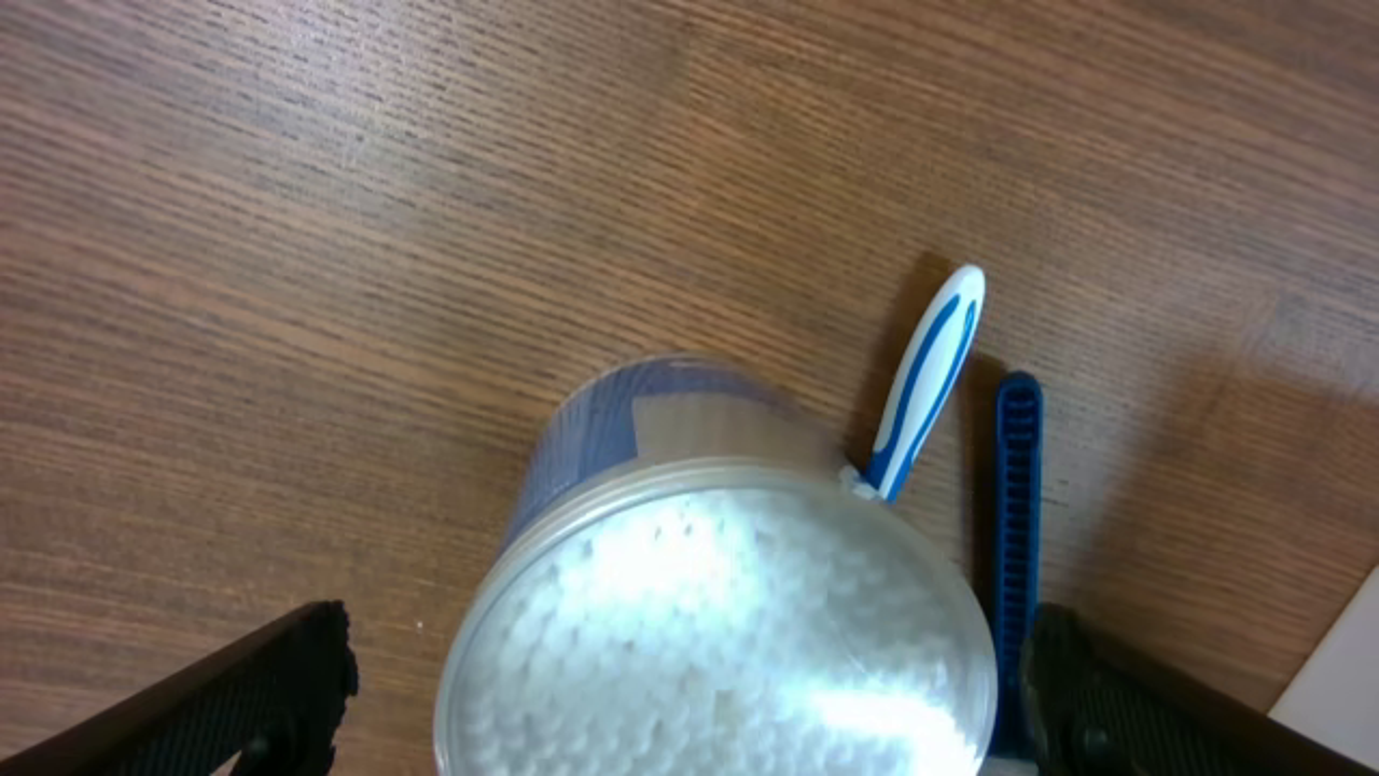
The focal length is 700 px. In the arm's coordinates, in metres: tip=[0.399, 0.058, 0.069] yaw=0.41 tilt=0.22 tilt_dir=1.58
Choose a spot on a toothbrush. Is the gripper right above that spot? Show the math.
Toothbrush: pixel (936, 354)
Where the gripper would land: (682, 620)
Gap right in the image ≈ 0.066 m
Gap up in the image ≈ 0.023 m
Image right, in the arm's axes = (cos(yaw), sin(yaw)) = (cos(0.41), sin(0.41)) = (0.917, 0.399)
Image up, in the arm's axes = (-sin(yaw), cos(yaw)) = (-0.399, 0.917)
Move = gap right × image right + gap up × image up = 0.066 × (0.917, 0.399) + 0.023 × (-0.399, 0.917) = (0.051, 0.047) m
Goal = tip + move = (0.399, 0.058) + (0.051, 0.047) = (0.450, 0.105) m
Length of the move = √(0.051² + 0.047²) = 0.069 m
Lined up (within 0.02 m)? 0.069 ≥ 0.02, so no
